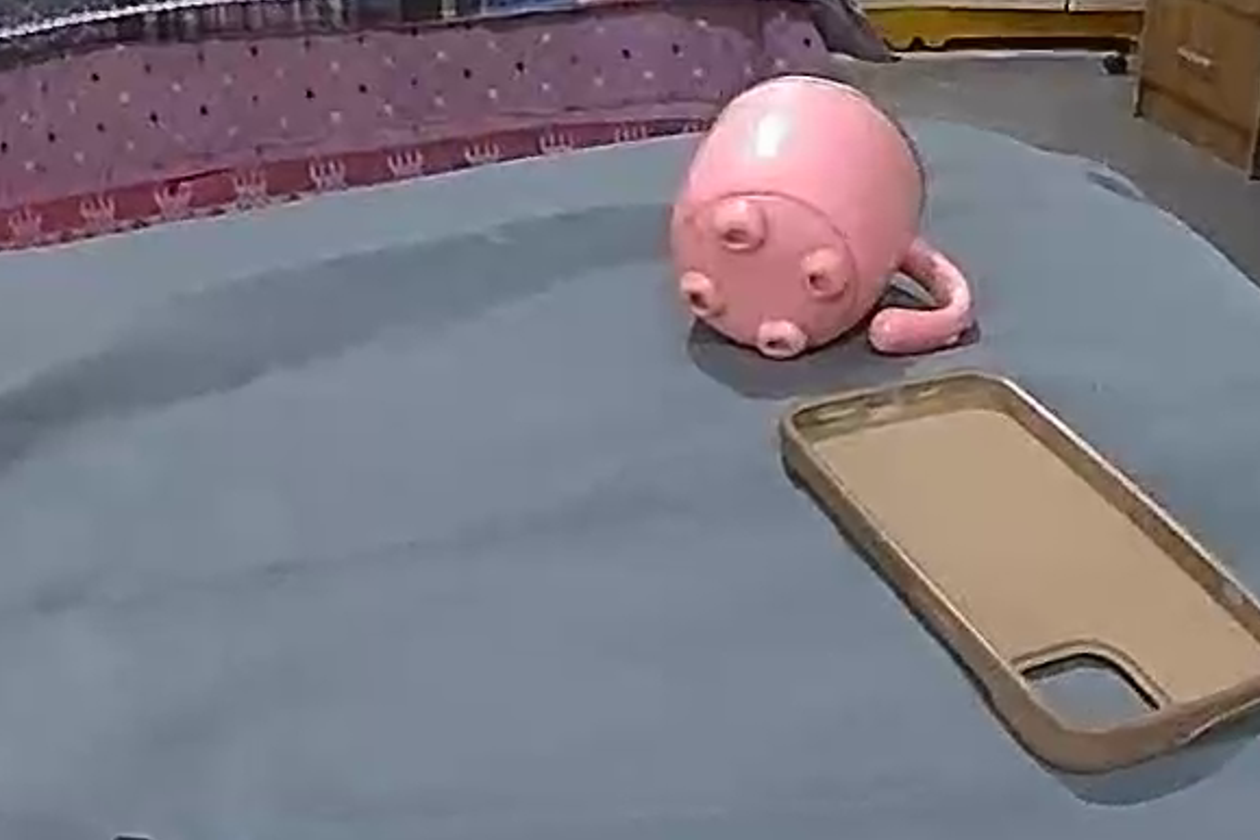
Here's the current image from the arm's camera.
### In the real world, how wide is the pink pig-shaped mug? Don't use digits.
eight centimetres

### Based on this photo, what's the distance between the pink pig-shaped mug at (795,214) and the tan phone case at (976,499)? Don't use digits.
eleven centimetres

